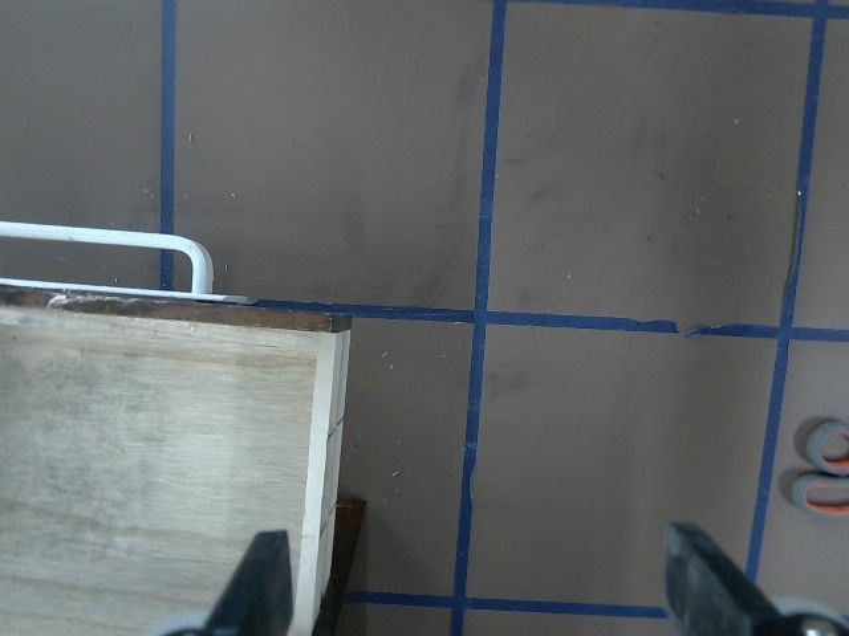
Should the hand be moved left or right to match up with the white bar handle at column 16, row 231?
A: right
B: left
=> B
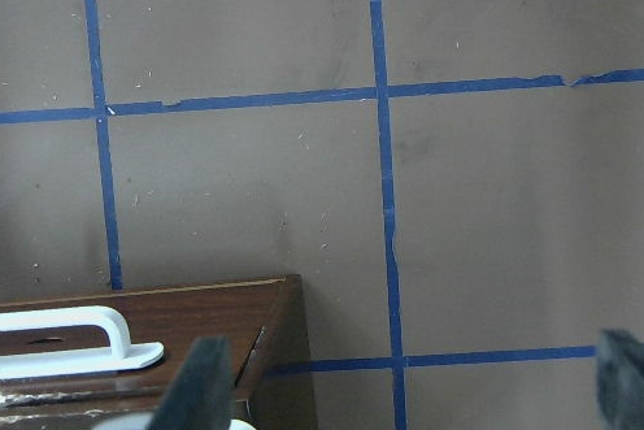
Should the hand be moved left or right to match up with the white handle at column 122, row 355?
A: right
B: left
=> B
